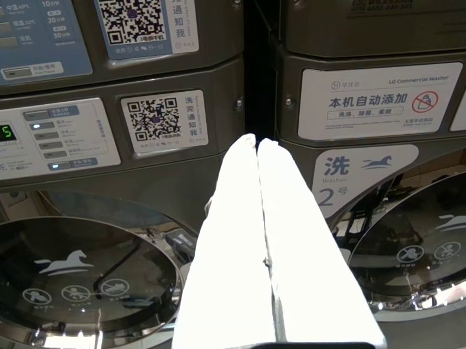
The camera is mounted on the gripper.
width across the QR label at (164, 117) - 10.0 centimeters.
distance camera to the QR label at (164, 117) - 49.6 centimeters.
